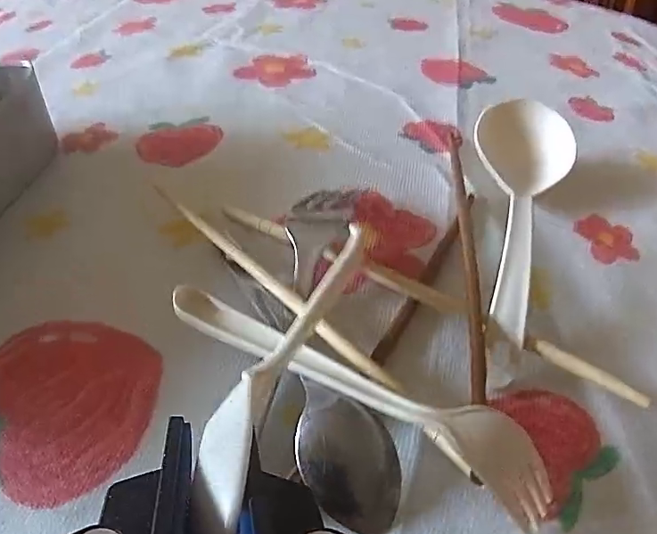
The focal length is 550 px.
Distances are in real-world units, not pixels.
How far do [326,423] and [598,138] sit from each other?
0.26 meters

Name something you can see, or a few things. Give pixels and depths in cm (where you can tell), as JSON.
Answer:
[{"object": "white ladle-shaped spoon", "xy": [521, 165], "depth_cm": 26.7}, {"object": "white plastic spoon", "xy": [319, 304]}, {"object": "strawberry-print tablecloth", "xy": [125, 76], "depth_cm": 36.7}, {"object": "white plastic fork", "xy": [499, 450], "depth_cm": 14.1}]

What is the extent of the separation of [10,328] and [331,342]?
0.13 meters

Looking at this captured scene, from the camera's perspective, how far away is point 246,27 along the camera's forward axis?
0.43 meters

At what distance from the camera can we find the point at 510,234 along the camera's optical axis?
214mm

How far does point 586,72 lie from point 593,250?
22.5cm

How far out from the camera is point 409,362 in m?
0.19

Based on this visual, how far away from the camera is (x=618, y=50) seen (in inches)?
17.16

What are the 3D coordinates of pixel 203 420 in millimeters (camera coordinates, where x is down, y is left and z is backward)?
(50, 40, -170)

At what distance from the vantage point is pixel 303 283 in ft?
0.69

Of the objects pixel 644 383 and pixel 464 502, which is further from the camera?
pixel 644 383

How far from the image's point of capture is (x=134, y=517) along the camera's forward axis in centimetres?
8.1

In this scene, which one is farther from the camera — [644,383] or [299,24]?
[299,24]

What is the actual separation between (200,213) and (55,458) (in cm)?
13.1

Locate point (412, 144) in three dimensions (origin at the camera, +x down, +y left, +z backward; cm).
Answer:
(-6.6, -4.7, -29.1)

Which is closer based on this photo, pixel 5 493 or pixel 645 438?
pixel 5 493

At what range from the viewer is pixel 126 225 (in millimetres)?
241

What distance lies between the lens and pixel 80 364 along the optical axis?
7.24 inches
